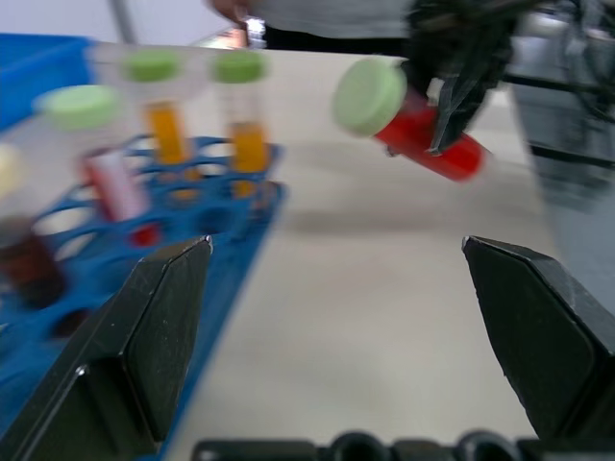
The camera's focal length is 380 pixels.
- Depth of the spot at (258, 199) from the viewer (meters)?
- About 0.271 m.
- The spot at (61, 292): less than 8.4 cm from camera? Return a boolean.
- False
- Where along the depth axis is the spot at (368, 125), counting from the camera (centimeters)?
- About 22.4 cm.
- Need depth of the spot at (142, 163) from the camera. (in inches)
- About 11.9 in.
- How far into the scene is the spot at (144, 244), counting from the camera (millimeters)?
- About 232 mm.
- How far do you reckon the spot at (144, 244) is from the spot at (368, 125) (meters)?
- About 0.153 m.
